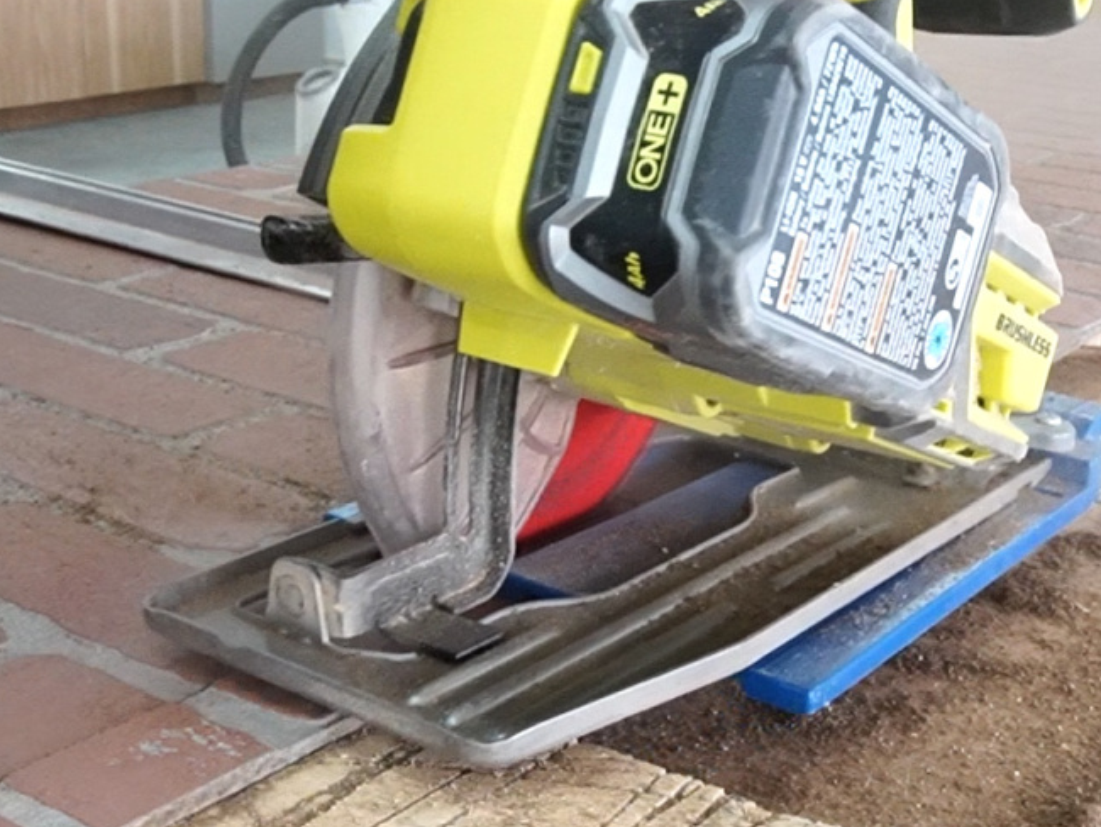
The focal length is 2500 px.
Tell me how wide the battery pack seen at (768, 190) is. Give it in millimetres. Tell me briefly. Width-wise, the battery pack seen at (768, 190) comes in at 89 mm.
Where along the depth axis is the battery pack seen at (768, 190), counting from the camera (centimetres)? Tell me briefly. The depth of the battery pack seen at (768, 190) is 57.2 cm.
